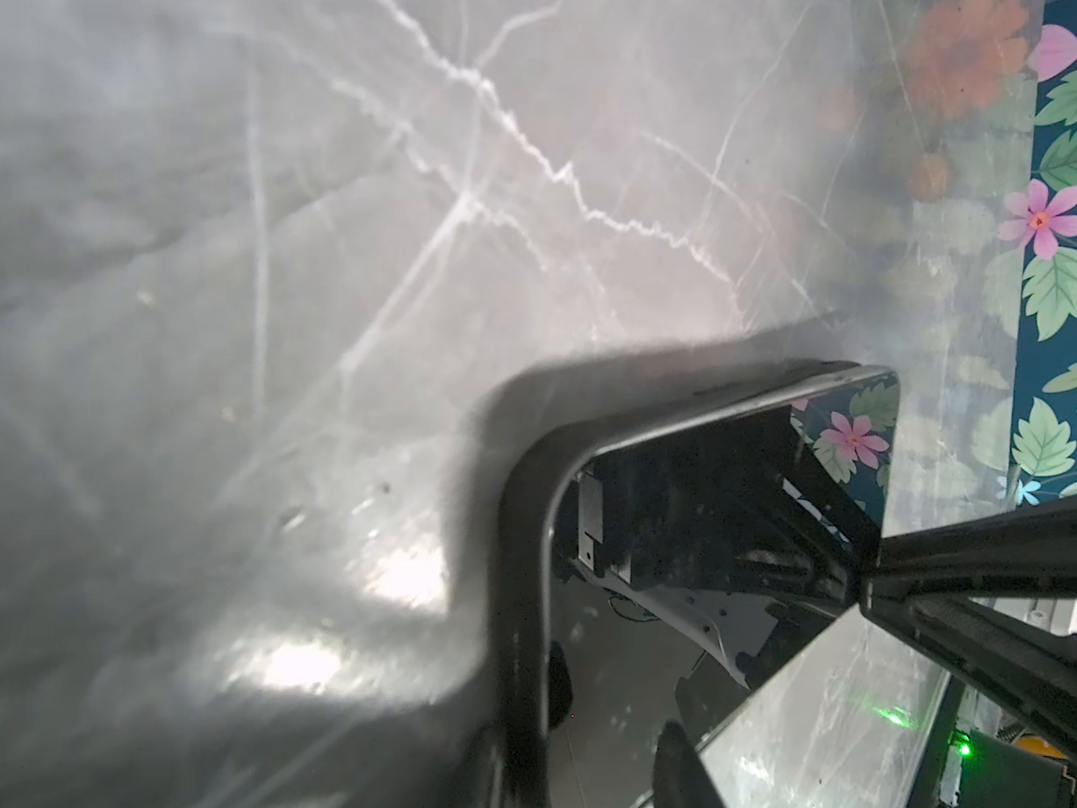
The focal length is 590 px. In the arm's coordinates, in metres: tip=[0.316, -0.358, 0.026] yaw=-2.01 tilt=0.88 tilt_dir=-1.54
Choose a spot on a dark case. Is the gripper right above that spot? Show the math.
Dark case: pixel (520, 620)
Spot straight below the gripper: (564, 753)
Gap right in the image ~ -0.006 m
Gap up in the image ~ 0.023 m
Image right, in the arm's axes = (cos(yaw), sin(yaw)) = (cos(-2.01), sin(-2.01)) = (-0.425, -0.905)
Image up, in the arm's axes = (-sin(yaw), cos(yaw)) = (0.905, -0.425)
Move = gap right * image right + gap up * image up = -0.006 * (-0.425, -0.905) + 0.023 * (0.905, -0.425) = (0.023, -0.004) m
Goal = tip + move = (0.316, -0.358) + (0.023, -0.004) = (0.339, -0.362) m
Distance to move = sqrt(0.023**2 + (-0.004)**2) = 0.023 m
Lined up (within 0.02 m)? 0.023 >= 0.02, so no
